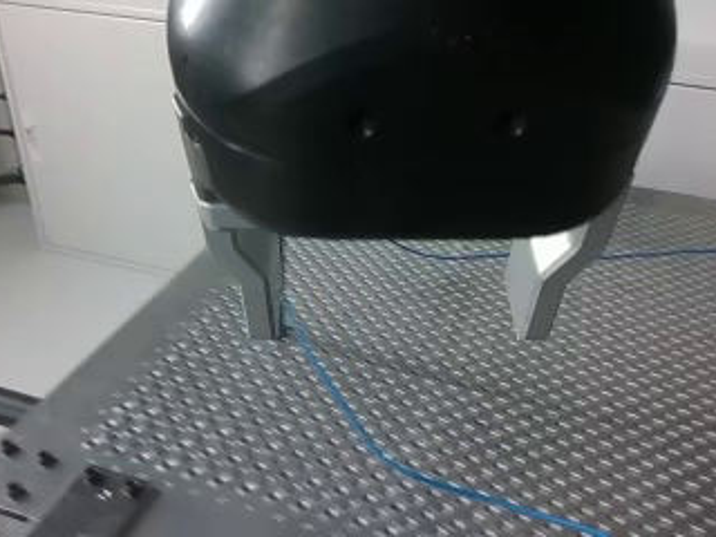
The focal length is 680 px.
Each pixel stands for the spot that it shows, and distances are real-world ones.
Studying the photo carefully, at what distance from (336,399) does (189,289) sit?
20.5cm

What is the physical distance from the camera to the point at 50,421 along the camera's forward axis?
0.494 meters

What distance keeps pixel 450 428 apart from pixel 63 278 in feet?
5.327

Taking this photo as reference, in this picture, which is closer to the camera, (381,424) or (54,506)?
(54,506)

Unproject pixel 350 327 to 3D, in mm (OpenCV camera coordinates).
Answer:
(-7, 54, 615)

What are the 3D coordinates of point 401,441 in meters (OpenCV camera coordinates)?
(0.032, 0.128, 0.500)

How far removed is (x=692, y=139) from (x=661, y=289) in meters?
0.727

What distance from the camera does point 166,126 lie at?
1.649m

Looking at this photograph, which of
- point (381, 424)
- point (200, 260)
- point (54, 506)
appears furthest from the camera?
point (200, 260)

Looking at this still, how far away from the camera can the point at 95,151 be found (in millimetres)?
1755

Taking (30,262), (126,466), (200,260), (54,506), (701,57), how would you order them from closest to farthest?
(54,506)
(126,466)
(200,260)
(701,57)
(30,262)

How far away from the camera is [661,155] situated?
4.377 ft

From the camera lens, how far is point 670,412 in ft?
1.790

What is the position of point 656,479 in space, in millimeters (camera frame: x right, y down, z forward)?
(212, 151, 485)

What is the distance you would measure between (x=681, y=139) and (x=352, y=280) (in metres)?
0.912

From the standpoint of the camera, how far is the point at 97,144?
174.1 centimetres

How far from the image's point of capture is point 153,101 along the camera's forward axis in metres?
1.622

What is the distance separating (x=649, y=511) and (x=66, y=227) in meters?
1.813

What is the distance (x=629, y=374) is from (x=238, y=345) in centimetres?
33.6

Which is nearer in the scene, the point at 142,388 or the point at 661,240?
the point at 142,388

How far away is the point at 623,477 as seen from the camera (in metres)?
0.484

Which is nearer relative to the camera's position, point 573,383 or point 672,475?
point 672,475

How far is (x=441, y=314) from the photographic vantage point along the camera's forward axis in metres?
0.643
